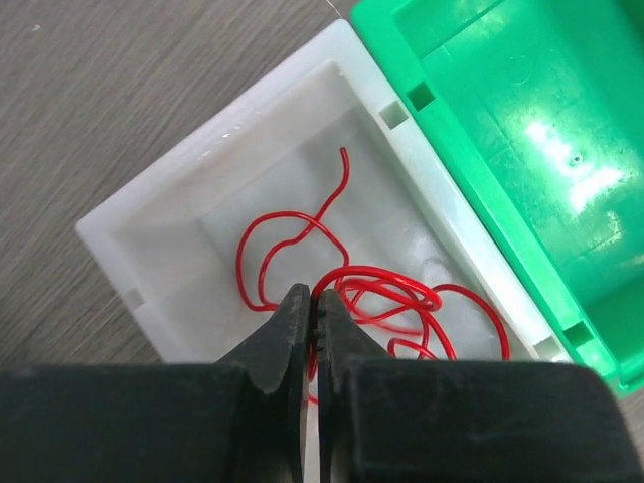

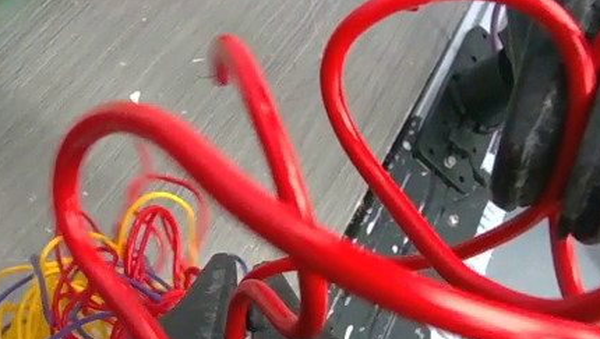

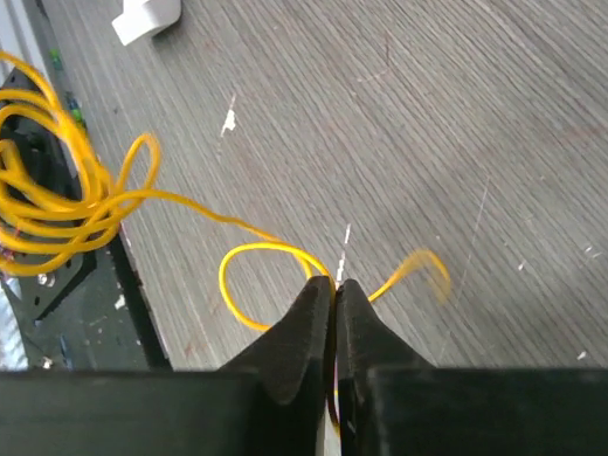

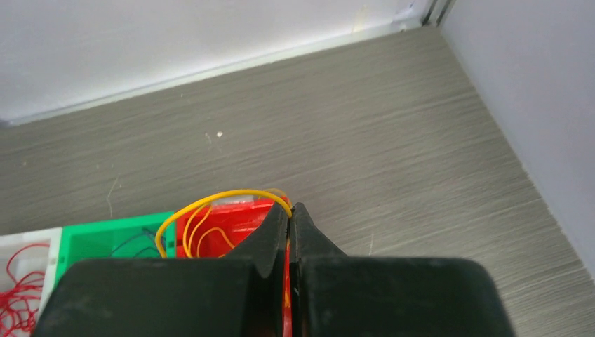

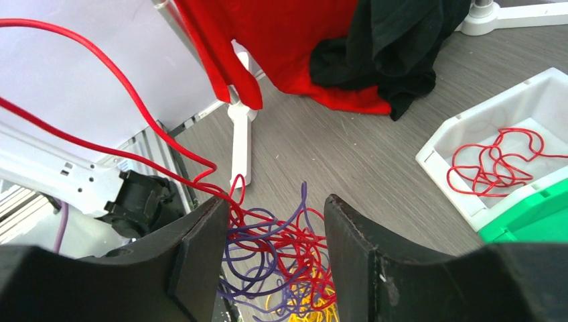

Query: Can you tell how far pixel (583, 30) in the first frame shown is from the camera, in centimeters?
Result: 19.4 centimetres.
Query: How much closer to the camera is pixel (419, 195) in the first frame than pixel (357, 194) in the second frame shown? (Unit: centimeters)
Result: 36.5 centimetres.
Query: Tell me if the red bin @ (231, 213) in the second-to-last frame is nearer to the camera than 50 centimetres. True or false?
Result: True.
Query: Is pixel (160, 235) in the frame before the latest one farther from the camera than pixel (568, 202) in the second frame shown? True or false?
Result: True.
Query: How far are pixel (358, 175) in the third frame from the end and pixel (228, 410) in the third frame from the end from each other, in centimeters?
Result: 19.0 centimetres.
